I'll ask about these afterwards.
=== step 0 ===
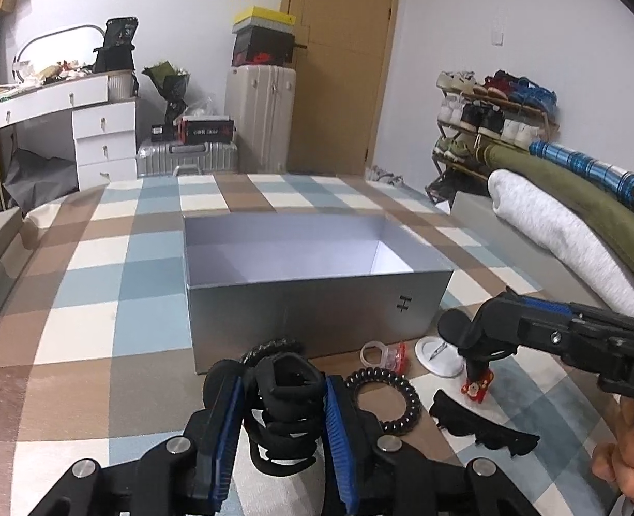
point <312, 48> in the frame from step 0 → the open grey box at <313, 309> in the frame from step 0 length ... 2286 millimeters.
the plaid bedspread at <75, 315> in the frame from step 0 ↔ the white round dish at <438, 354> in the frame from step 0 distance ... 287 millimeters.
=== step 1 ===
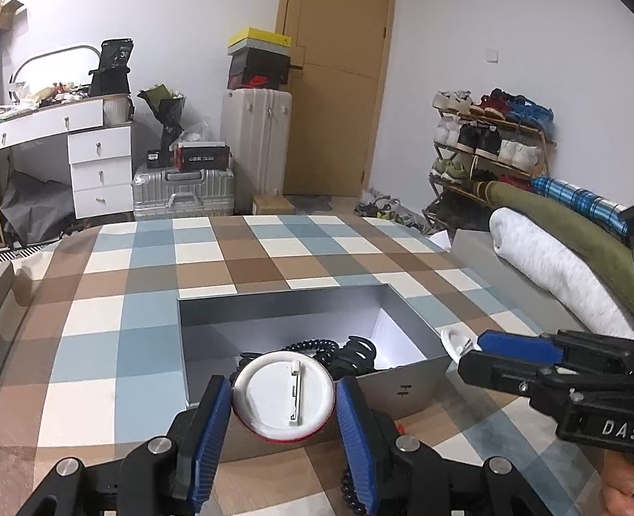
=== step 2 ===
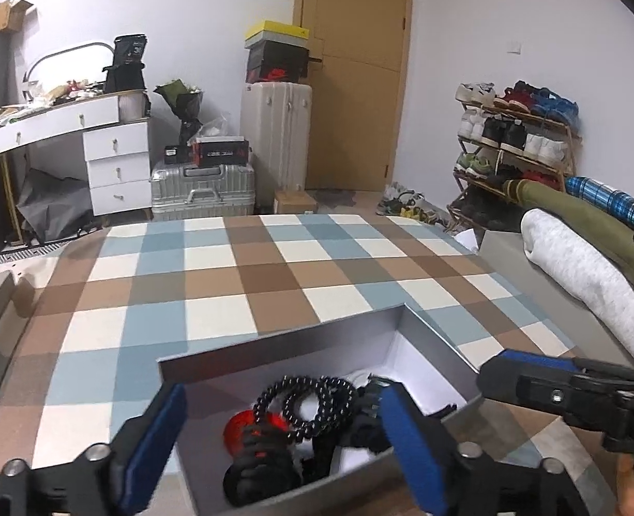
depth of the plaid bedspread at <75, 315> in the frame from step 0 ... 193 millimeters.
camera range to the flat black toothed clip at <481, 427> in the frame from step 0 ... 162 millimeters.
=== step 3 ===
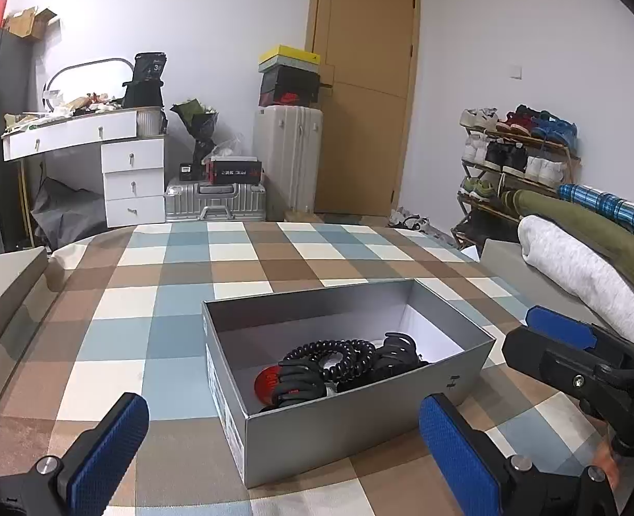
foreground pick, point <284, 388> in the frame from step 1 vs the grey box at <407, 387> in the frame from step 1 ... Point <284, 388> in the frame from step 1.
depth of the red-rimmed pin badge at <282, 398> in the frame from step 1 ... 114 millimeters.
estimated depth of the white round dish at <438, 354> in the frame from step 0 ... 228 millimeters.
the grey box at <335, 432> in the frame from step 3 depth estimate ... 144 millimeters.
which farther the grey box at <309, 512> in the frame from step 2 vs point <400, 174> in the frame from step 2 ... Point <400, 174> in the frame from step 2.
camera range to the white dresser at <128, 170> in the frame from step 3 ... 1385 millimeters.
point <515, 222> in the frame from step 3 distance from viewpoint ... 1359 millimeters.
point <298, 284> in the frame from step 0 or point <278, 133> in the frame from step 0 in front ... Point <298, 284> in the frame from step 0.
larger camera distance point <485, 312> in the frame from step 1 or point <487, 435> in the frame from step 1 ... Point <485, 312> in the frame from step 1.
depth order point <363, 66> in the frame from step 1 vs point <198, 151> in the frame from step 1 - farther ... Point <363, 66> in the frame from step 1.
